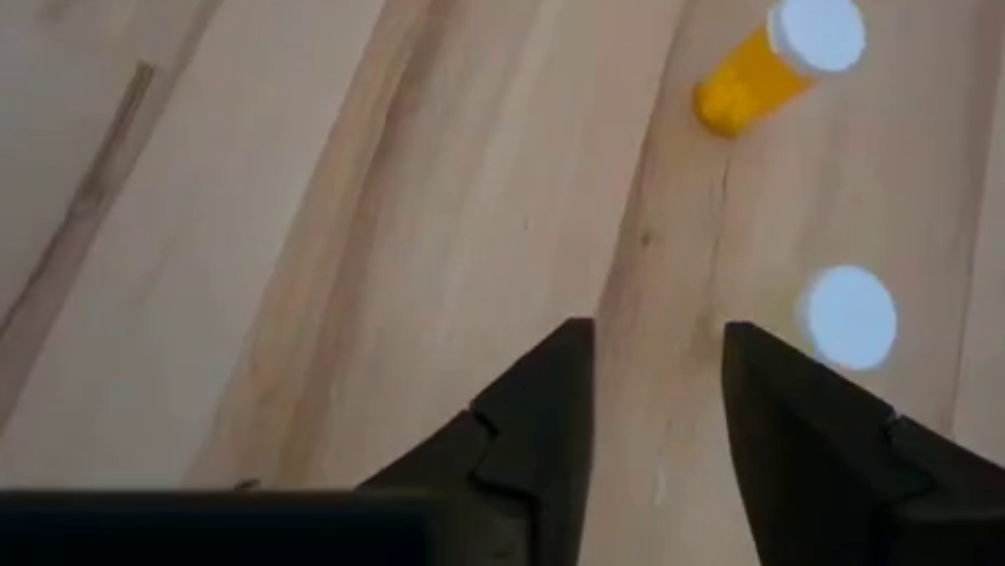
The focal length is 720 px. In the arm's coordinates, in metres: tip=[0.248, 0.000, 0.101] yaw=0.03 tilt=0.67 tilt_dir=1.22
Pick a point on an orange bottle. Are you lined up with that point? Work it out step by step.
Orange bottle: at (778, 59)
Going straight down, the gripper lands at: (533, 399)
Offset right in the picture: about 0.056 m
Offset up in the picture: about 0.090 m
Picture right, in the arm's axes = (cos(yaw), sin(yaw)) = (cos(0.03), sin(0.03)) = (1.000, 0.030)
Picture up, in the arm's axes = (-sin(yaw), cos(yaw)) = (-0.030, 1.000)
Move = offset right * picture right + offset up * picture up = 0.056 * (1.000, 0.030) + 0.090 * (-0.030, 1.000) = (0.053, 0.092) m
New position = tip + move = (0.248, 0.000) + (0.053, 0.092) = (0.301, 0.092) m
Length of the move = sqrt(0.053^2 + 0.092^2) = 0.106 m
Lined up (within 0.02 m)? 0.106 >= 0.02, so no
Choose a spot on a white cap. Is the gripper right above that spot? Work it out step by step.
White cap: at (850, 317)
Going straight down, the gripper lands at: (533, 399)
Offset right in the picture: about 0.069 m
Offset up in the picture: about 0.018 m
Picture right, in the arm's axes = (cos(yaw), sin(yaw)) = (cos(0.03), sin(0.03)) = (1.000, 0.030)
Picture up, in the arm's axes = (-sin(yaw), cos(yaw)) = (-0.030, 1.000)
Move = offset right * picture right + offset up * picture up = 0.069 * (1.000, 0.030) + 0.018 * (-0.030, 1.000) = (0.068, 0.020) m
New position = tip + move = (0.248, 0.000) + (0.068, 0.020) = (0.316, 0.020) m
Length of the move = sqrt(0.068^2 + 0.020^2) = 0.071 m
Lined up (within 0.02 m)? 0.071 >= 0.02, so no
